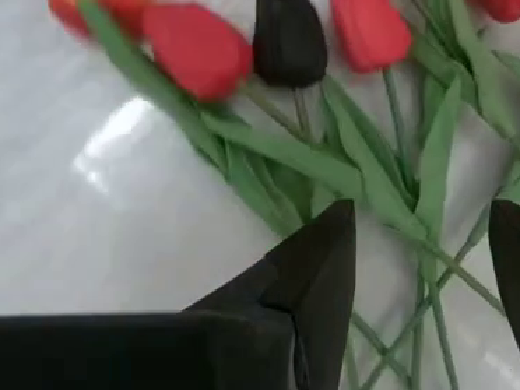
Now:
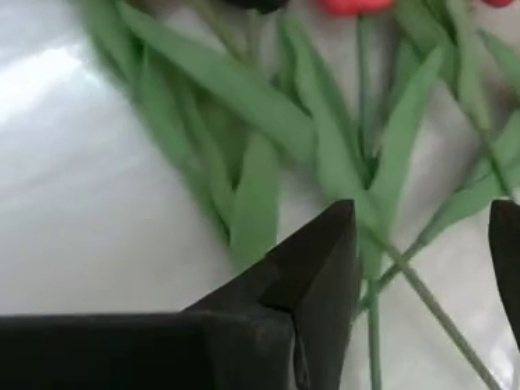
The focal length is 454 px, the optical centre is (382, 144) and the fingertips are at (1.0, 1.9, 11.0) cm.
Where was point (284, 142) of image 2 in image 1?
[338, 187]
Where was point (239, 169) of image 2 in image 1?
[309, 213]
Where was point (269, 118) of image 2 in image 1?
[323, 171]
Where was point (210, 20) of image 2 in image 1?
[266, 108]
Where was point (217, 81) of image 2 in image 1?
[279, 154]
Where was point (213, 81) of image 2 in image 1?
[276, 154]
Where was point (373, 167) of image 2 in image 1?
[416, 190]
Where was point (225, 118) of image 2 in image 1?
[293, 174]
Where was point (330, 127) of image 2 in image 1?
[374, 166]
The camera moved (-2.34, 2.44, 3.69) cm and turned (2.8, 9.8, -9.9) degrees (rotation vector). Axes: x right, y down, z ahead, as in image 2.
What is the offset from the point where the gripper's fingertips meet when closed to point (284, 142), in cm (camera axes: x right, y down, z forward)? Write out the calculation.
Match in image 1: (338, 187)
Lens distortion: small
Without the rotation = (338, 187) rotated by (-2.8, -9.8, 9.9) degrees = (248, 196)
Disparity in y = 196 − 142 = 54 px
Pixels from centre = 196 − 144 = 52 px
Depth = (focal length × move down − pixels from centre × move ahead) / disparity = (454 × 2.44 − 52 × 3.69) / 54 = (1107.76 − 191.88) / 54 = 915.88 / 54 = 17.0 cm
Right of the camera = (x − centre x) × depth / focal length = (284 − 382) × 17.0 / 454 = -3.7 cm
Down from the camera = (y − centre y) × depth / focal length = (142 − 144) × 17.0 / 454 = -0.1 cm
From the fingertips = (right, down, depth) − fingertips = (-3.7, -0.1, 17.0) − (1.0, 1.9, 11.0) = (-4.7, -2.0, 6.0) cm
Between the fingers? no
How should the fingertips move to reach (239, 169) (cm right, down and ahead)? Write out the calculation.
Match in image 1: (309, 213)
Lens distortion: small
Without the rotation = (309, 213) rotated by (-2.8, -9.8, 9.9) degrees = (212, 218)
Disparity in y = 218 − 169 = 49 px
Pixels from centre = 218 − 144 = 74 px
Depth = (focal length × move down − pixels from centre × move ahead) / disparity = (454 × 2.44 − 74 × 3.69) / 49 = (1107.76 − 273.06) / 49 = 834.7 / 49 = 17.0 cm
Right of the camera = (x − centre x) × depth / focal length = (239 − 382) × 17.0 / 454 = -5.4 cm
Down from the camera = (y − centre y) × depth / focal length = (169 − 144) × 17.0 / 454 = 0.9 cm
From the fingertips = (right, down, depth) − fingertips = (-5.4, 0.9, 17.0) − (1.0, 1.9, 11.0) = (-6.4, -1.0, 6.0) cm
Between the fingers? no
